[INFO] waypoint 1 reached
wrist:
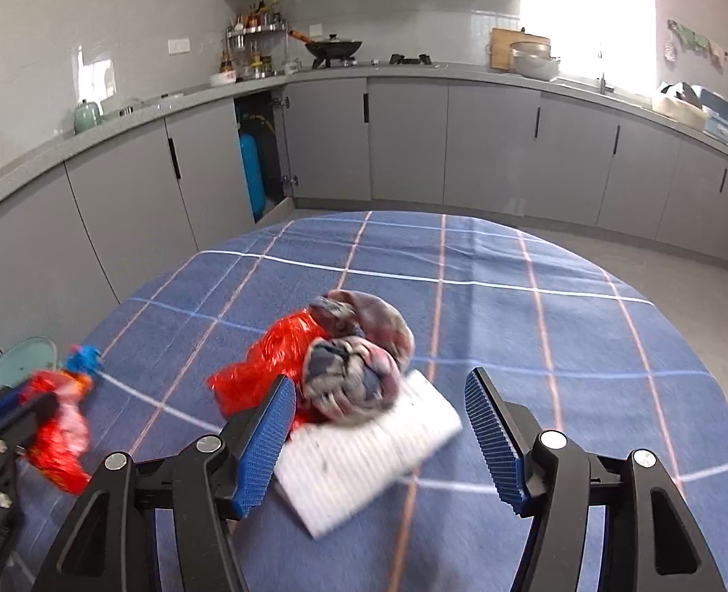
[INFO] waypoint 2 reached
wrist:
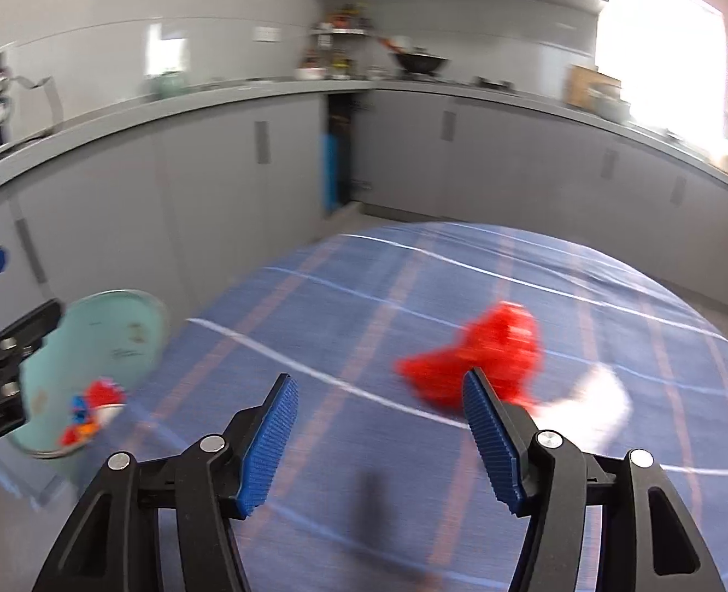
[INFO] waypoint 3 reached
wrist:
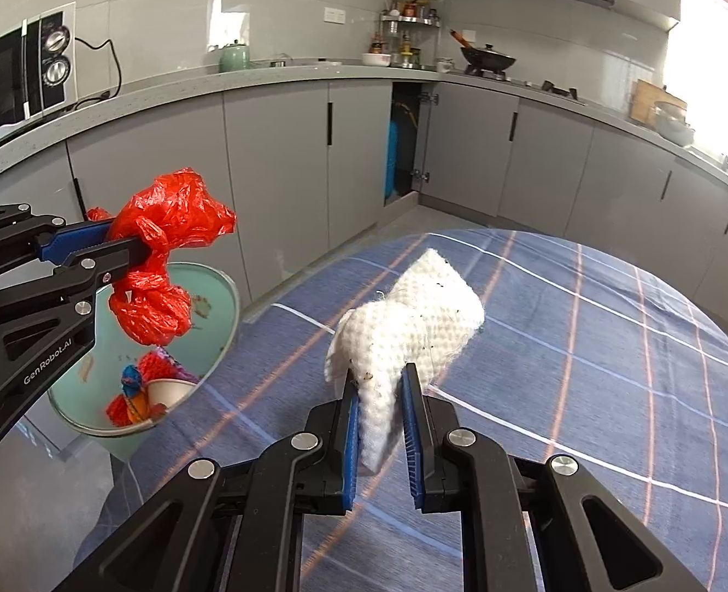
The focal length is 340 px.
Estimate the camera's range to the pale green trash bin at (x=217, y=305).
Roughly 353 mm
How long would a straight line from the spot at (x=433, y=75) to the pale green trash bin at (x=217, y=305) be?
Roughly 1568 mm
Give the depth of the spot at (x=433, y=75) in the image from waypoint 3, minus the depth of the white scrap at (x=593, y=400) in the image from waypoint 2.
1198 mm
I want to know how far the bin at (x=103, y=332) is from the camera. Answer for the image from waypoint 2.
Roughly 325 mm
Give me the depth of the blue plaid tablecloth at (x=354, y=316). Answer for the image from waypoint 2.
Roughly 271 mm
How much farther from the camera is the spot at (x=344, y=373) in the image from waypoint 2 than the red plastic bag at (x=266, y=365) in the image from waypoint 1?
50 mm
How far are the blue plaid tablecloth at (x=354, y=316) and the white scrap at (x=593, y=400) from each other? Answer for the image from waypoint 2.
Roughly 190 mm
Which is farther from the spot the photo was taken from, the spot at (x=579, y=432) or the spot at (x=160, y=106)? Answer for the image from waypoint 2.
The spot at (x=160, y=106)
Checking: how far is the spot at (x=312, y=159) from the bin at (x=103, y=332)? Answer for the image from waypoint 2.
Roughly 1147 mm
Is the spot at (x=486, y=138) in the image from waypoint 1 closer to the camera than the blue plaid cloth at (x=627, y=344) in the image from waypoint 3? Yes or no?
No
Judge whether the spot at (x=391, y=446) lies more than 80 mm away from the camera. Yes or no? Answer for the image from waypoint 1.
Yes
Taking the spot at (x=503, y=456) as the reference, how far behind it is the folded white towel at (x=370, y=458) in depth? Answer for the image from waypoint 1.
Roughly 83 mm
